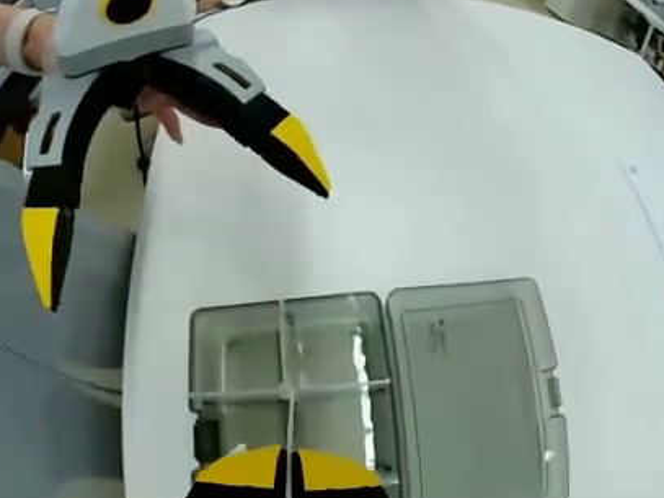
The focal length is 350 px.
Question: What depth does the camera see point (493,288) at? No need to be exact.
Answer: 9 inches

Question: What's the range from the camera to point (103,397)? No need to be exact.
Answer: 9 inches

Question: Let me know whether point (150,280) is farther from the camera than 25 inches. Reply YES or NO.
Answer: NO

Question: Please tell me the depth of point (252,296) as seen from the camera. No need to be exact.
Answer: 10 inches

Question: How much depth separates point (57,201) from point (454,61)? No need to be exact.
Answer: 12 inches

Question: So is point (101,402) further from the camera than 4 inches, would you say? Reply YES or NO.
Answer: YES

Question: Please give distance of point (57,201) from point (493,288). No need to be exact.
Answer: 11 inches

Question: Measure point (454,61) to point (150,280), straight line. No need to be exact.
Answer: 19 inches

